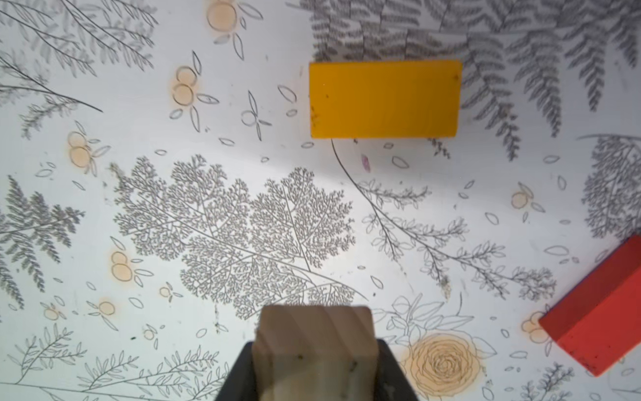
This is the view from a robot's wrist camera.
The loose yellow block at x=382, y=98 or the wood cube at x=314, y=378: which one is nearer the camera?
wood cube
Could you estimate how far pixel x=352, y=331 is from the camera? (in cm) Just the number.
8.5
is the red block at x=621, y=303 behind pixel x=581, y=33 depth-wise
Yes.
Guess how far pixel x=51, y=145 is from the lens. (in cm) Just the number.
15.5
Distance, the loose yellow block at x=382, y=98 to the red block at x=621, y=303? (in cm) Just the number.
14.0
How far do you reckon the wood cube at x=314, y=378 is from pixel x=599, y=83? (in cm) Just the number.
16.0
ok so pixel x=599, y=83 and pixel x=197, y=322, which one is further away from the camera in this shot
pixel x=197, y=322
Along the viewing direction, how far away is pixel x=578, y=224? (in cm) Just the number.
16.2
